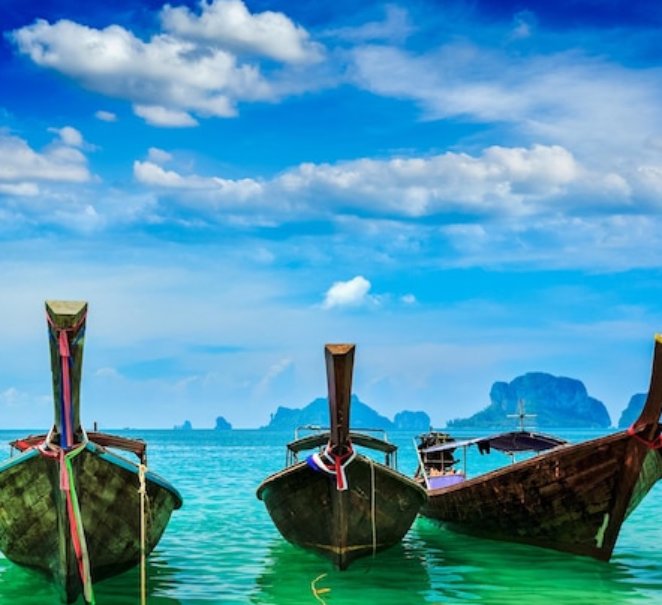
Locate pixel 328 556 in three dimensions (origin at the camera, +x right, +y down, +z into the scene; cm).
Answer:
(-5, 488, 1783)

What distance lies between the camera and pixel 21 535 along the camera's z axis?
14627mm

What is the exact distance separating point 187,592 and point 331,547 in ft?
9.36

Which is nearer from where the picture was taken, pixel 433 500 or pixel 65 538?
pixel 65 538

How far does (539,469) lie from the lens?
1938 cm

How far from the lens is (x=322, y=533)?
17.7 meters

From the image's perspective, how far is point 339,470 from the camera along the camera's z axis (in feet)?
54.6

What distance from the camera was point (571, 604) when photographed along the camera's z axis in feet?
51.5

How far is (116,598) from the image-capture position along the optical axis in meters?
14.9

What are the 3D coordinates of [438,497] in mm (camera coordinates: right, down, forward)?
(2676, 4916, 23459)

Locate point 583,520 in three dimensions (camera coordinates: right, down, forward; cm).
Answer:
(512, 444, 1920)

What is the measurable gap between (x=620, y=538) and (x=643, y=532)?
2.00 m

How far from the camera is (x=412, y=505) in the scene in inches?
734

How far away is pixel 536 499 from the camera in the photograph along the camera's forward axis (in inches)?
780

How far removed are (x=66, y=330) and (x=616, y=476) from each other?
1135 cm

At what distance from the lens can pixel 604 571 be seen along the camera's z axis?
18879mm

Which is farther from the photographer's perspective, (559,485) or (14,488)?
(559,485)

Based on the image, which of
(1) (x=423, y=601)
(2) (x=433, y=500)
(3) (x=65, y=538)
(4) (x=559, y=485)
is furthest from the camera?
(2) (x=433, y=500)

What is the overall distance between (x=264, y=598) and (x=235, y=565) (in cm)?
392

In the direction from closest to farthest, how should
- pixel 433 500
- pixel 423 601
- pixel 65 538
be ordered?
pixel 65 538 < pixel 423 601 < pixel 433 500

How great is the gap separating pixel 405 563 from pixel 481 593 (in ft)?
10.3

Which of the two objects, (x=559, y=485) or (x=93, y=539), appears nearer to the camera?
(x=93, y=539)

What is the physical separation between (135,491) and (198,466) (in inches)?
2277
